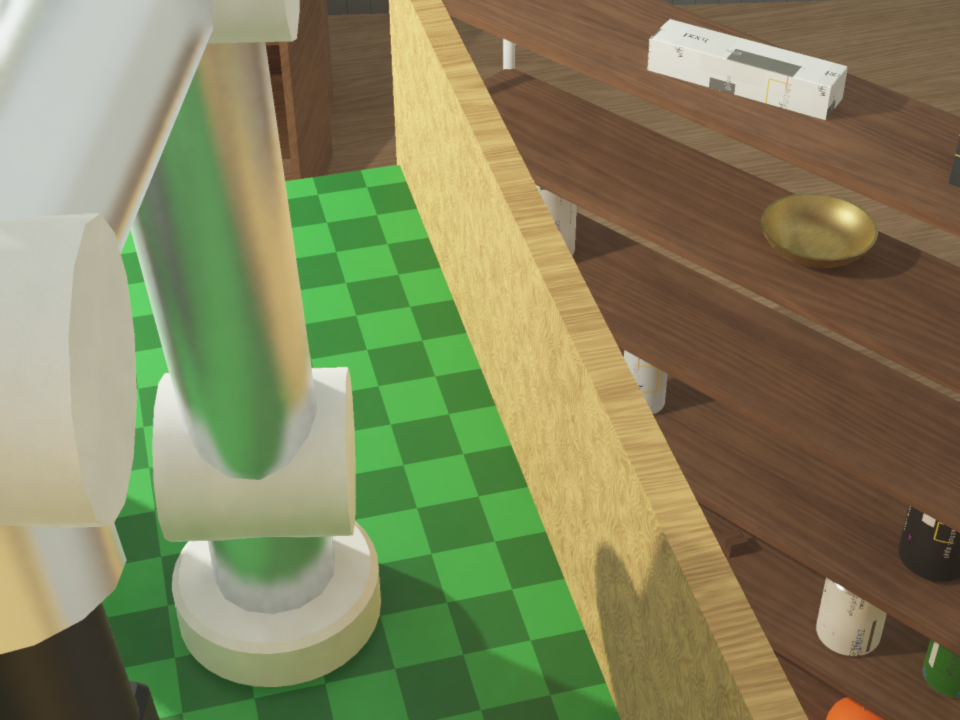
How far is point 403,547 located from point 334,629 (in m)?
0.098

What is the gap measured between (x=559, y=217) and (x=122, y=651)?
3.407 ft

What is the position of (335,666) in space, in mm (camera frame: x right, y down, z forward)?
(-76, 161, 809)

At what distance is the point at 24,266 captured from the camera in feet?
1.252

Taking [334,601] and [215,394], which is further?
[334,601]

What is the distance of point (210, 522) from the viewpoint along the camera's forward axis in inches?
29.15

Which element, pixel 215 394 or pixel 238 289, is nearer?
pixel 238 289

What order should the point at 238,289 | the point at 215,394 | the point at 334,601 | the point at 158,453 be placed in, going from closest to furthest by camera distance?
the point at 238,289 < the point at 215,394 < the point at 158,453 < the point at 334,601

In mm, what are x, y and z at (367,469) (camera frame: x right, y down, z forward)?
(-68, 66, 929)

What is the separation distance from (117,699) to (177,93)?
0.598ft

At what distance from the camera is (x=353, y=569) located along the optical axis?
822 millimetres

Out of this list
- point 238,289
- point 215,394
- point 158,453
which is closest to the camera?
point 238,289

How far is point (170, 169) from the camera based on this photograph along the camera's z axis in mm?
560

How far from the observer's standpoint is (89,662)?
442 mm

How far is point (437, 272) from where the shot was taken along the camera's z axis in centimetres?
107.8

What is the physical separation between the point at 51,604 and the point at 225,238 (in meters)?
0.210

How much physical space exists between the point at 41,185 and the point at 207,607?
16.80 inches

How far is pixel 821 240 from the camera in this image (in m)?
1.582

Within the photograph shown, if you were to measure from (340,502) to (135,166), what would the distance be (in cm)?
31.7

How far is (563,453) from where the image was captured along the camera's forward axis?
2.670 ft

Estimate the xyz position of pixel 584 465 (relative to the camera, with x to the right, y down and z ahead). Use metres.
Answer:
(0.052, 0.053, 0.774)

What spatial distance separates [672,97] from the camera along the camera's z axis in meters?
1.496

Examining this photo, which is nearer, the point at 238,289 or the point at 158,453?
the point at 238,289
